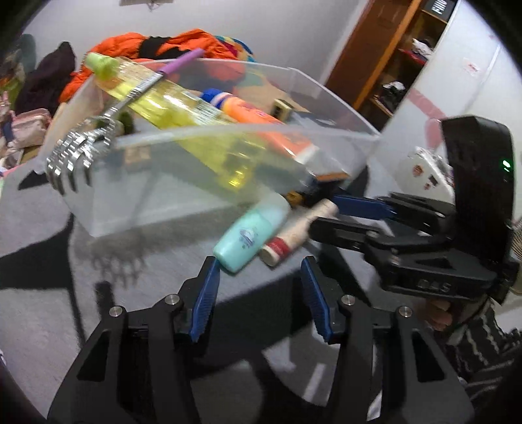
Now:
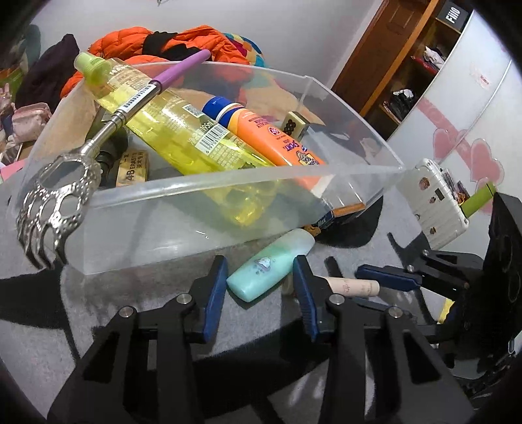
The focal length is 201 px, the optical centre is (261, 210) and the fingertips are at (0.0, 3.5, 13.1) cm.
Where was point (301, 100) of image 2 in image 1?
[288, 93]
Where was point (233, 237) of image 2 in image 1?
[226, 200]
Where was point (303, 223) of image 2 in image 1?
[288, 190]
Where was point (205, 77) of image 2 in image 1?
[200, 73]
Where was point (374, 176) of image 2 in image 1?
[355, 148]
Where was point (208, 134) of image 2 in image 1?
[204, 112]
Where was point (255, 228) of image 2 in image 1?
[245, 193]
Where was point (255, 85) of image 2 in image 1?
[247, 85]
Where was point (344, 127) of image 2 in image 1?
[326, 110]
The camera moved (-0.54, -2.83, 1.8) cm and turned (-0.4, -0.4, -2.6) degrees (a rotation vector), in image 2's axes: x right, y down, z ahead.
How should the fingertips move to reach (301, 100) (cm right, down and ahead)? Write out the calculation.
Same point in image 1: (288, 93)
Lens distortion: too large to triangulate
Estimated depth ≈ 22.5 cm
Right of the camera ≈ 5.2 cm
Down from the camera ≈ -14.1 cm
From the fingertips = (right, down, depth) - fingertips = (5.2, -14.1, 22.5) - (0.0, 3.5, 13.1) = (5.2, -17.6, 9.4) cm
If I closed now, would that point be between the fingertips? no
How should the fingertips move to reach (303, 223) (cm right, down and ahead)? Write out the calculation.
Same point in image 1: (288, 190)
Lens distortion: small
With the camera's turn undone = (288, 190) rotated by (0.4, 0.4, 2.6) degrees = (290, 190)
Disparity in y = 190 - 223 = -33 px
Pixels from centre = 190 - 210 = -20 px
Depth = (focal length · move down - pixels from centre · move ahead) / disparity = (201 · (-2.83) - (-20) · 1.8) / (-33) = (-568.83 - (-36)) / (-33) = -532.83 / (-33) = 16.1 cm
Right of the camera = (x - centre x) · depth / focal length = (303 - 261) · 16.1 / 201 = 3.4 cm
Down from the camera = (y - centre y) · depth / focal length = (223 - 210) · 16.1 / 201 = 1.0 cm
From the fingertips = (right, down, depth) - fingertips = (3.4, 1.0, 16.1) - (0.0, 3.5, 13.1) = (3.4, -2.5, 3.0) cm
If I closed now, would that point be between the fingertips? no
